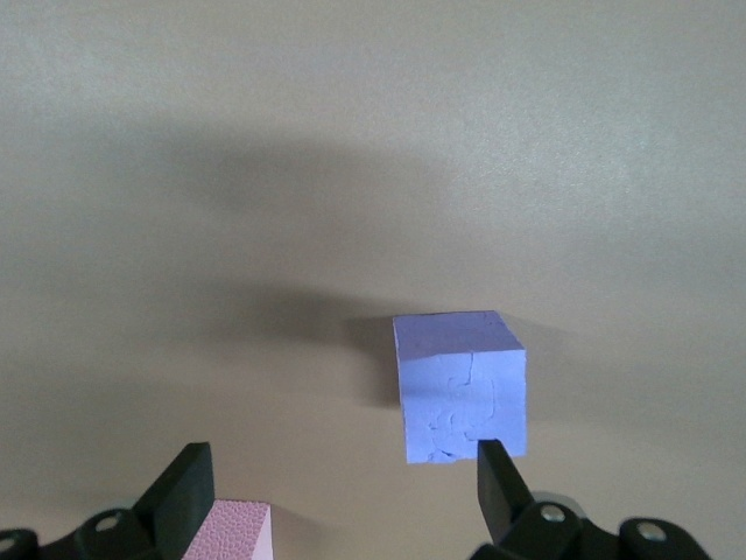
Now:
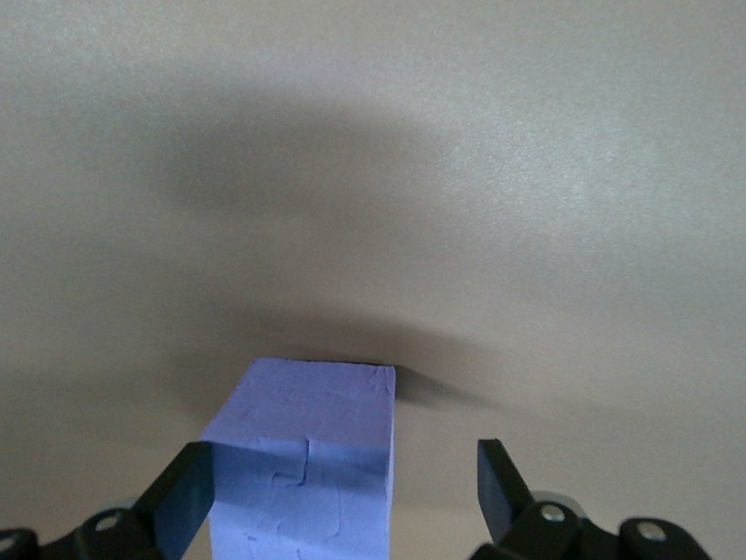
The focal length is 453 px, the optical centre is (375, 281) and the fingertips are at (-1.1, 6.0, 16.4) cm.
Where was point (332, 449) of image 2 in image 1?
[488, 355]
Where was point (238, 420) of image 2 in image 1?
[416, 348]
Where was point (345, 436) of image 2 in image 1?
[494, 347]
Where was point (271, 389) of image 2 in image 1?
[421, 331]
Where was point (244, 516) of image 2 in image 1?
[428, 412]
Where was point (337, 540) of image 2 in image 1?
[492, 421]
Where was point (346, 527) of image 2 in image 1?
[498, 411]
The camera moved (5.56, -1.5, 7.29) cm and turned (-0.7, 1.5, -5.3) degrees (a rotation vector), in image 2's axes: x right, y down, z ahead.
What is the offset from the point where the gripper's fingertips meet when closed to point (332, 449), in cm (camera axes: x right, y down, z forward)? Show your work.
Same point in image 1: (488, 355)
Lens distortion: small
Corrected for the turn = (488, 355) rotated by (0.7, -1.5, 5.3) degrees = (468, 358)
Shift in x = 468 − 332 = 136 px
Pixels from centre = 468 − 375 = 93 px
Depth = (focal length × move right − pixels from centre × move ahead) ÷ shift = (453 × 5.56 − 93 × 7.29) ÷ 136 = (2518.68 − 677.97) ÷ 136 = 1840.71 ÷ 136 = 13.5 cm
Right of the camera = (x − centre x) × depth ÷ focal length = (332 − 375) × 13.5 ÷ 453 = -1.3 cm
Down from the camera = (y − centre y) × depth ÷ focal length = (449 − 281) × 13.5 ÷ 453 = 5.0 cm
From the fingertips = (right, down, depth) − fingertips = (-1.3, 5.0, 13.5) − (-1.1, 6.0, 16.4) = (-0.2, -1.0, -2.9) cm
Would closing now pinch that exact spot? maybe
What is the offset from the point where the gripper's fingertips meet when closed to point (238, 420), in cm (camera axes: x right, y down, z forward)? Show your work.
Same point in image 1: (416, 348)
Lens distortion: small
Corrected for the turn = (416, 348) rotated by (0.7, -1.5, 5.3) degrees = (398, 345)
Shift in x = 398 − 238 = 160 px
Pixels from centre = 398 − 375 = 23 px
Depth = (focal length × move right − pixels from centre × move ahead) ÷ shift = (453 × 5.56 − 23 × 7.29) ÷ 160 = (2518.68 − 167.67) ÷ 160 = 2351.01 ÷ 160 = 14.7 cm
Right of the camera = (x − centre x) × depth ÷ focal length = (238 − 375) × 14.7 ÷ 453 = -4.4 cm
Down from the camera = (y − centre y) × depth ÷ focal length = (420 − 281) × 14.7 ÷ 453 = 4.5 cm
From the fingertips = (right, down, depth) − fingertips = (-4.4, 4.5, 14.7) − (-1.1, 6.0, 16.4) = (-3.3, -1.5, -1.7) cm
Would closing now pinch that exact spot? maybe
